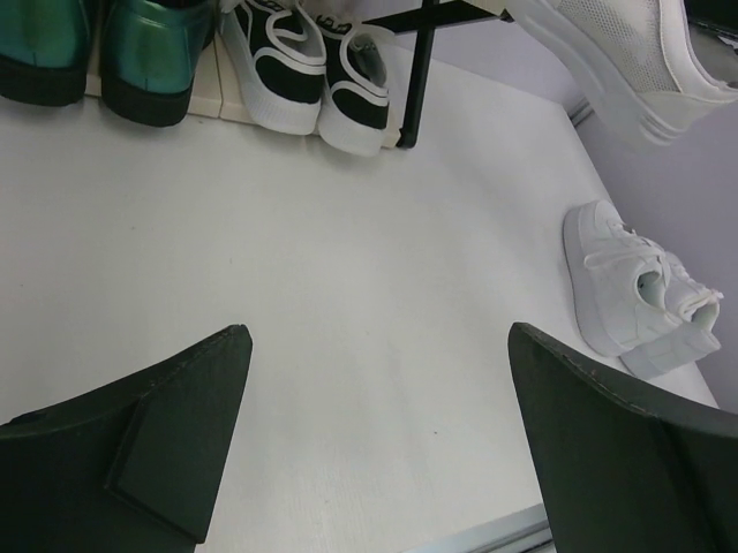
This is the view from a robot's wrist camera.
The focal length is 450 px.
Operator: In Hebrew reading order, which of the black-and-white sneaker at (272, 40) or the green shoe at (155, 43) would be read last?
Robot: The green shoe
Operator: Nudge the green shoe at (155, 43) a little rightward in the picture: are the black-and-white sneaker at (272, 40) and the green shoe at (155, 43) then closer together or further apart?
Robot: Closer together
